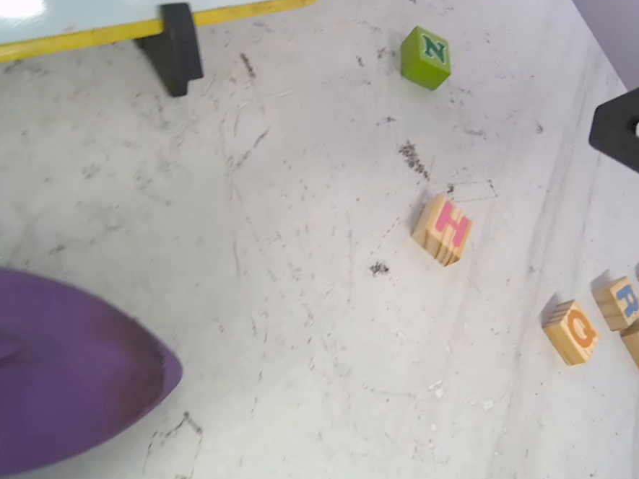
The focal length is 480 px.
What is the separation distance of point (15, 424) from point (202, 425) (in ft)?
0.23

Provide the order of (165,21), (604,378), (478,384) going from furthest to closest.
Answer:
(604,378) → (478,384) → (165,21)

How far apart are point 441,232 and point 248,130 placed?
124 millimetres

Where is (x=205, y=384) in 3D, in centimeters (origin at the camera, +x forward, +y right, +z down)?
(21.0, -4.9, 5.9)

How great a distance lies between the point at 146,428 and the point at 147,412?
12mm

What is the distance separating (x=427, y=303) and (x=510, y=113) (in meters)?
0.20

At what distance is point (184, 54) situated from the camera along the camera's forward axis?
0.23 metres

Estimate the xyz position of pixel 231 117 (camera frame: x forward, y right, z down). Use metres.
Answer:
(0.265, -0.046, -0.061)

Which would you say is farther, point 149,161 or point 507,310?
point 507,310

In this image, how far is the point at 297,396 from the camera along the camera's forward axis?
227mm

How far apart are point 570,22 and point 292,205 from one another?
419 mm

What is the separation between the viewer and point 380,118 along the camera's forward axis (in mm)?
319

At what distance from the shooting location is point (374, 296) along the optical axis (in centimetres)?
26.7

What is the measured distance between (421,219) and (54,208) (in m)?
0.20

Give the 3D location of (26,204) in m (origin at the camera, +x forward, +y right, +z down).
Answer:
(0.204, -0.118, -0.013)

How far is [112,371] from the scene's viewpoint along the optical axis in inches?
7.19

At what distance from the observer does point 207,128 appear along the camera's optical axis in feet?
0.84

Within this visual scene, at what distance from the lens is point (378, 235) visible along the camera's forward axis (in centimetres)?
28.3

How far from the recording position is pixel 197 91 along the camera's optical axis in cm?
26.0

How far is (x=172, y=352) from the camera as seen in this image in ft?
0.68

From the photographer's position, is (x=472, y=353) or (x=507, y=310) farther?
(x=507, y=310)

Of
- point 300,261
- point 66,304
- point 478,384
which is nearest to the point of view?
point 66,304

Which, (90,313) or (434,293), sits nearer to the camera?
(90,313)
